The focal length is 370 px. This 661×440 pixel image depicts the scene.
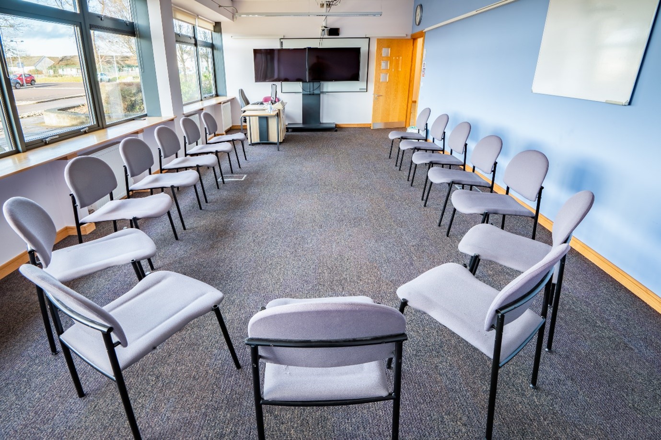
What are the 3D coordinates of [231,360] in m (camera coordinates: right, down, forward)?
(-0.52, 0.74, 1.97)

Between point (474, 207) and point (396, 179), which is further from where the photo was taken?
point (396, 179)

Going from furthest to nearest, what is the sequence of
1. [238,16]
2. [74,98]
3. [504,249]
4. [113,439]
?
[238,16] → [74,98] → [504,249] → [113,439]

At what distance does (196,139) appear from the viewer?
4664 mm

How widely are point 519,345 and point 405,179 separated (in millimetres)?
3795

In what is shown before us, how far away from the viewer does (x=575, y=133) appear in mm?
3211

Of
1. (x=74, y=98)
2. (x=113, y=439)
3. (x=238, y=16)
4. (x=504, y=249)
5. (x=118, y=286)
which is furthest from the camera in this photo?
(x=238, y=16)

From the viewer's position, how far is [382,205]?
420cm

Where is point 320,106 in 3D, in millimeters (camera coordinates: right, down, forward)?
(-244, -2761, 9086)

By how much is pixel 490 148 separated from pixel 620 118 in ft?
3.34

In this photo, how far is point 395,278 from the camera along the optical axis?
2725 mm

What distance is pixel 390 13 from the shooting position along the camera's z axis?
8430 millimetres

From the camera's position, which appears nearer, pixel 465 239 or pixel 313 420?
pixel 313 420

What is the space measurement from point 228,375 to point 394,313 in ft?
3.79

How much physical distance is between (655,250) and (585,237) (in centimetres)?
65

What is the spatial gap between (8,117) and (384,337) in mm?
3622

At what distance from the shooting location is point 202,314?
1.62 metres

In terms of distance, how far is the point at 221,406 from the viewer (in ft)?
5.58

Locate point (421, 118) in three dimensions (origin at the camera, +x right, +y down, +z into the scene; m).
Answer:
(1.40, -1.57, 5.76)

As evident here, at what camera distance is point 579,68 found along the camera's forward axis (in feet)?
10.2

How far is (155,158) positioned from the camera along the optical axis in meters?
5.16

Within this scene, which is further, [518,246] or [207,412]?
[518,246]

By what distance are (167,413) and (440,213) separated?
3084 millimetres
